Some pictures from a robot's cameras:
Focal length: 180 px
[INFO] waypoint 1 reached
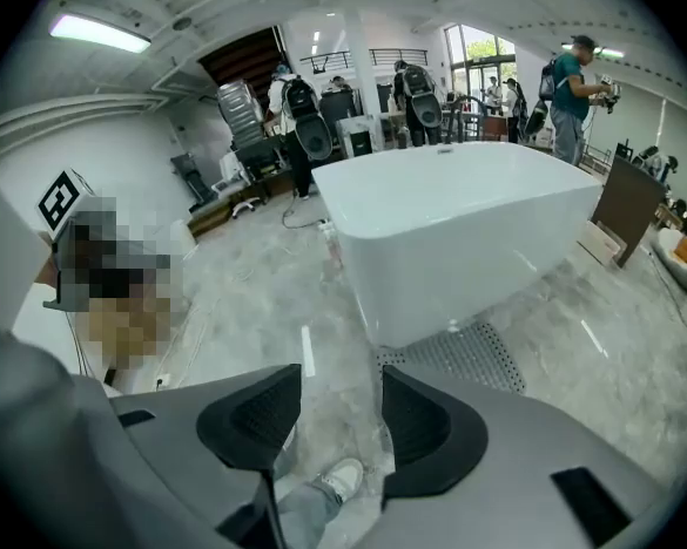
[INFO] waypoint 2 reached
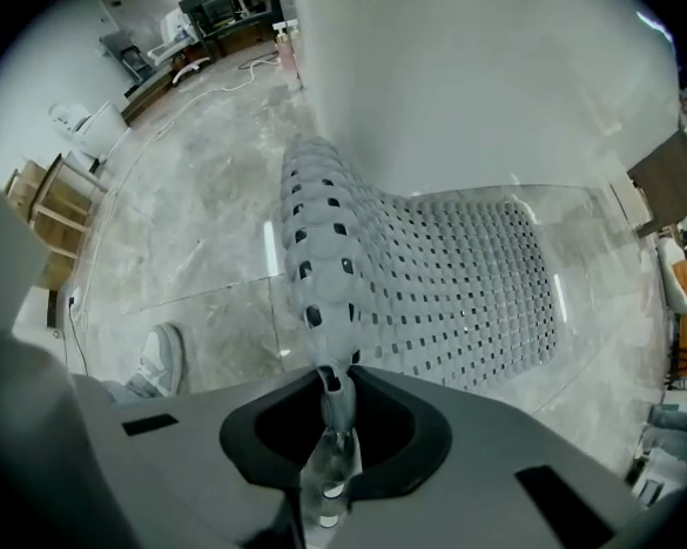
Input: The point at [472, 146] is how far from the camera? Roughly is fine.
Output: 23cm
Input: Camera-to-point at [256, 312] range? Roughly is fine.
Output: 30cm
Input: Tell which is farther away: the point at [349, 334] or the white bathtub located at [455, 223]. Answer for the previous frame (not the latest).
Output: the point at [349, 334]
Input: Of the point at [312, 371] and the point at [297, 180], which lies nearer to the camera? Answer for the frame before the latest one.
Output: the point at [312, 371]
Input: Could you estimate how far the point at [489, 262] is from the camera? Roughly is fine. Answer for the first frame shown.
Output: 46cm
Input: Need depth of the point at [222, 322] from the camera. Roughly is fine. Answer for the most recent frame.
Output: 29cm
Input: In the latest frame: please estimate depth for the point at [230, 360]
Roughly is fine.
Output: 28cm
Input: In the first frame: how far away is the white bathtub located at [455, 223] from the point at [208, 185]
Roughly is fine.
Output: 473cm
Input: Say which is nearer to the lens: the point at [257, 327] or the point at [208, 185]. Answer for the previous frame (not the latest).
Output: the point at [257, 327]
